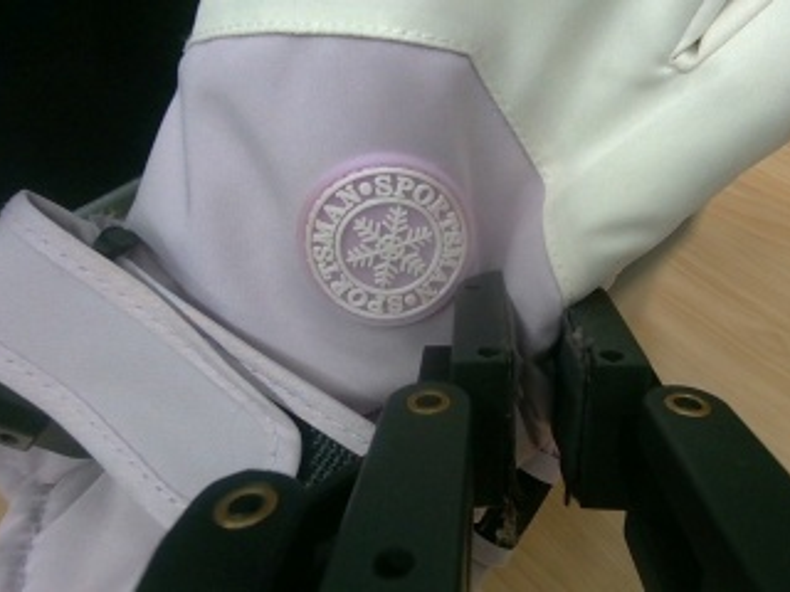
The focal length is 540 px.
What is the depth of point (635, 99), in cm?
8.5
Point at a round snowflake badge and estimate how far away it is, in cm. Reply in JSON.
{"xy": [383, 240], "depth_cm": 9.2}
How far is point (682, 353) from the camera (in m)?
0.270
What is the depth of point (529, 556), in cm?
22.6
